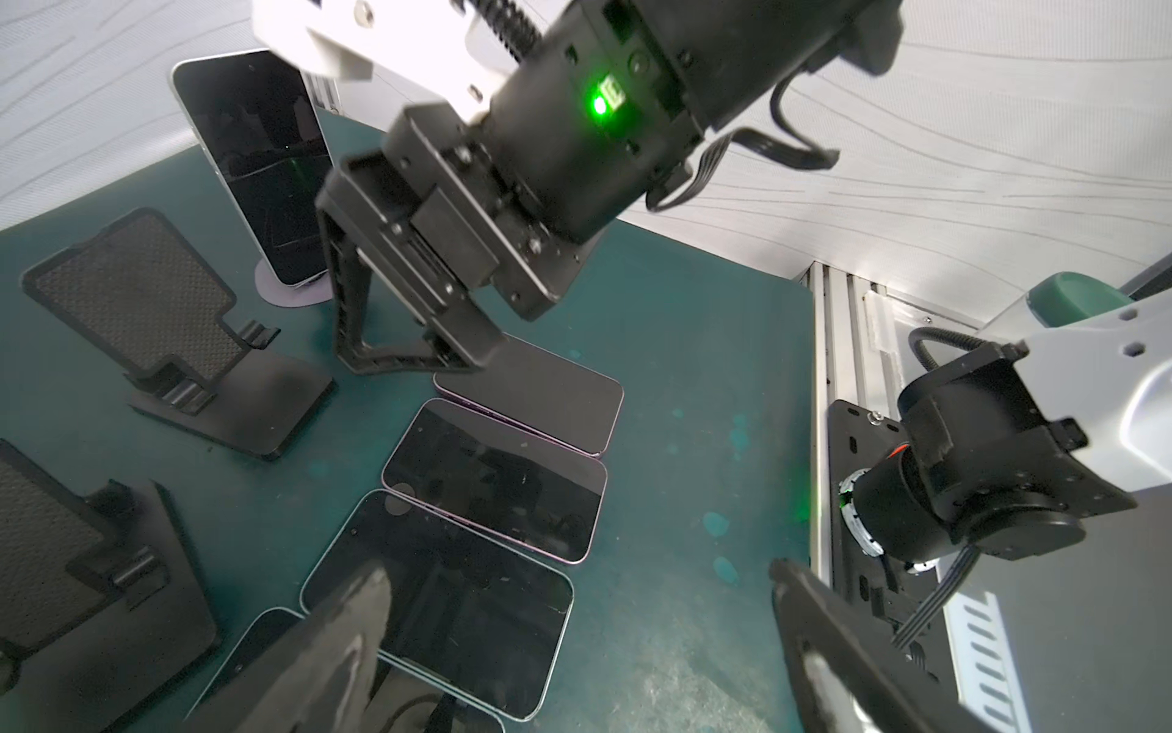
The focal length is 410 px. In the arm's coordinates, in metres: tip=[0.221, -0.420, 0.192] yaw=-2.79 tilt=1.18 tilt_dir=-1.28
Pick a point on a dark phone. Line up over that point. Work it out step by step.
Dark phone: at (498, 477)
Going straight down, the gripper lands at: (528, 672)
Offset right in the image: about -0.029 m
Offset up in the image: about 0.104 m
Image right, in the arm's axes = (cos(yaw), sin(yaw)) = (cos(-2.79), sin(-2.79)) = (-0.939, -0.344)
Image up, in the arm's axes = (-sin(yaw), cos(yaw)) = (0.344, -0.939)
Move = offset right * image right + offset up * image up = -0.029 * (-0.939, -0.344) + 0.104 * (0.344, -0.939) = (0.063, -0.088) m
Goal = tip + move = (0.221, -0.420) + (0.063, -0.088) = (0.284, -0.508) m
Distance to move = sqrt(0.063^2 + (-0.088)^2) = 0.108 m
Lined up before the move (within 0.02 m)? 0.108 >= 0.02, so no
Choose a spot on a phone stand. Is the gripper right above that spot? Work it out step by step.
Phone stand: at (132, 288)
Going straight down, the gripper lands at: (528, 672)
Offset right in the image: about -0.232 m
Offset up in the image: about 0.149 m
Image right, in the arm's axes = (cos(yaw), sin(yaw)) = (cos(-2.79), sin(-2.79)) = (-0.939, -0.344)
Image up, in the arm's axes = (-sin(yaw), cos(yaw)) = (0.344, -0.939)
Move = offset right * image right + offset up * image up = -0.232 * (-0.939, -0.344) + 0.149 * (0.344, -0.939) = (0.269, -0.060) m
Goal = tip + move = (0.221, -0.420) + (0.269, -0.060) = (0.490, -0.480) m
Distance to move = sqrt(0.269^2 + (-0.060)^2) = 0.276 m
Lined up (within 0.02 m)? 0.276 >= 0.02, so no
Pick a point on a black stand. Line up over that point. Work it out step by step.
Black stand: at (99, 670)
Going straight down, the gripper lands at: (528, 672)
Offset right in the image: about -0.210 m
Offset up in the image: about -0.001 m
Image right, in the arm's axes = (cos(yaw), sin(yaw)) = (cos(-2.79), sin(-2.79)) = (-0.939, -0.344)
Image up, in the arm's axes = (-sin(yaw), cos(yaw)) = (0.344, -0.939)
Move = offset right * image right + offset up * image up = -0.210 * (-0.939, -0.344) + (-0.001) * (0.344, -0.939) = (0.197, 0.073) m
Goal = tip + move = (0.221, -0.420) + (0.197, 0.073) = (0.418, -0.347) m
Distance to move = sqrt(0.197^2 + 0.073^2) = 0.210 m
Lined up before the move (within 0.02 m)? 0.210 >= 0.02, so no
